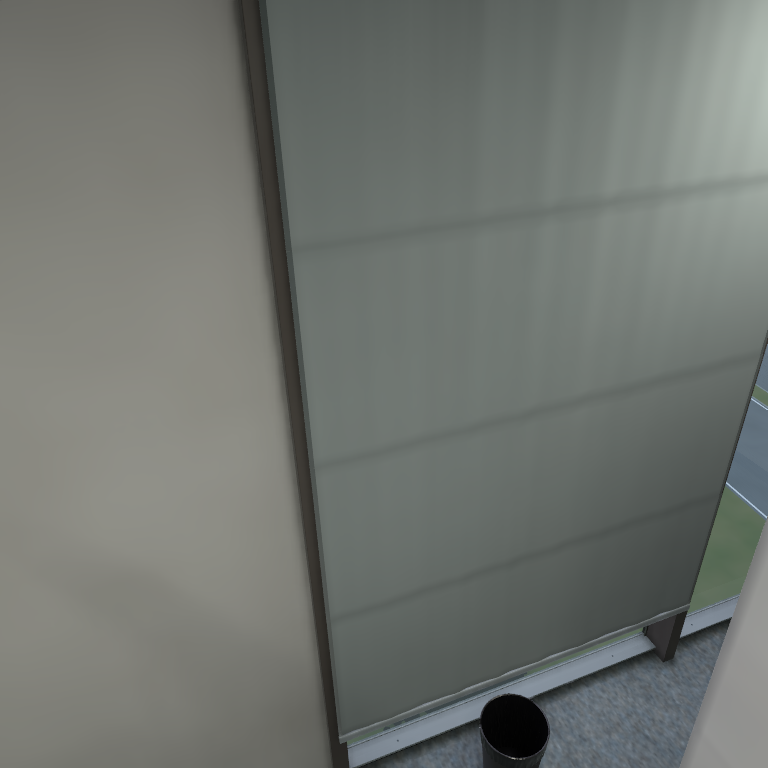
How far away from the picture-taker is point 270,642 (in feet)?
6.491

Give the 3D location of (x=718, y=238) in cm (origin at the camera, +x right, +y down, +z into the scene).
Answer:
(90.5, -39.4, 180.5)

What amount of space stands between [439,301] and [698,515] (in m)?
1.464

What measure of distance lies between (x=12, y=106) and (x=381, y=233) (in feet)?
2.333

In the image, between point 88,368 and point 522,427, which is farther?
point 522,427

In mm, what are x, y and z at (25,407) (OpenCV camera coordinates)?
(-742, 49, 1380)

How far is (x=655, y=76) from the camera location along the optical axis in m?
1.502

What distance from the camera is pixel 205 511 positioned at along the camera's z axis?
5.476 ft

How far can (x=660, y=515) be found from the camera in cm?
231.7

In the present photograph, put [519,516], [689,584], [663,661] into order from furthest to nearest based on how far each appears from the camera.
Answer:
[663,661] → [689,584] → [519,516]

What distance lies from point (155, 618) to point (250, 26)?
1438 millimetres

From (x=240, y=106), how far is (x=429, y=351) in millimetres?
697

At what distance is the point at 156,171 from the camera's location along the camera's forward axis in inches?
49.53

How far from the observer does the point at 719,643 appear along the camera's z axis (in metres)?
2.964

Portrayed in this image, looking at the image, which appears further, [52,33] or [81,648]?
[81,648]

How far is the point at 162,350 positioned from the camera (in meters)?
1.429

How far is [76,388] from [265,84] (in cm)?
72.6

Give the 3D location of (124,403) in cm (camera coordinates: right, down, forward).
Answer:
(-56.6, 4.3, 145.5)

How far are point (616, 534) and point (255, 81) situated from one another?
1.821m

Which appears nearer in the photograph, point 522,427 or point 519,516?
point 522,427

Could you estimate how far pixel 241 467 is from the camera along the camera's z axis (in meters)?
1.646

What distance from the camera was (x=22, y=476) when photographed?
4.755 ft

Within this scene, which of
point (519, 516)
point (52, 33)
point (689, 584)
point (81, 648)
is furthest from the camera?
point (689, 584)
